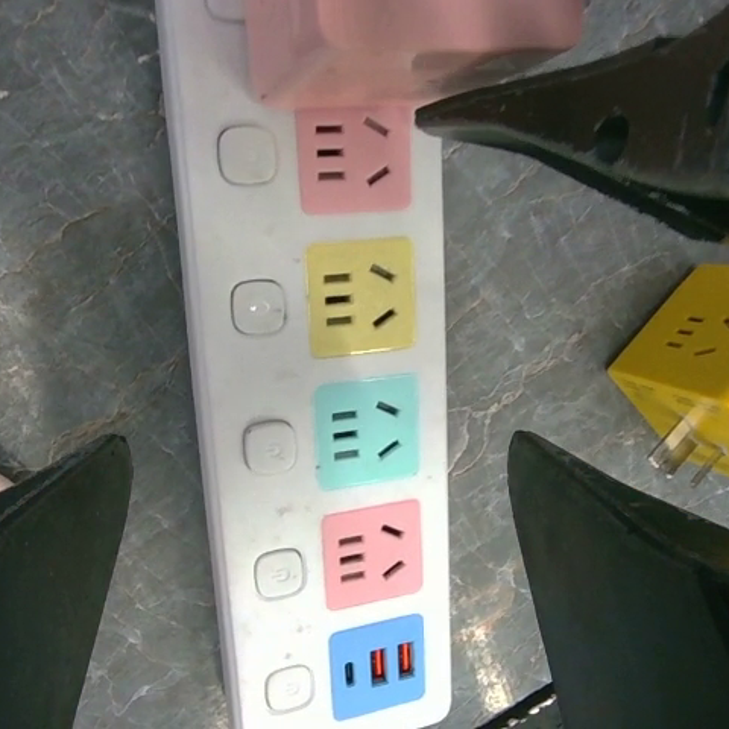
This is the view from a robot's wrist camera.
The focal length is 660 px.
[request] Suppose a laser rangefinder on the camera measures both. Which reflection returns sooner, the pale pink plug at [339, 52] or the white power strip? Return JSON.
[reply] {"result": "the pale pink plug"}
[request] In a camera frame with z pointing forward, is the z-offset from the pale pink plug to the white power strip positive or negative? Return JSON.
[reply] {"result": "positive"}
[request] If this photo were rotated 180 degrees, which would then sit nearer the bottom edge, the pale pink plug or the white power strip? Return JSON.
[reply] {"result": "the pale pink plug"}
[request] Suppose the image is rotated 180 degrees. Which of the pale pink plug or the white power strip would end up nearer the bottom edge? Return JSON.
[reply] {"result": "the pale pink plug"}
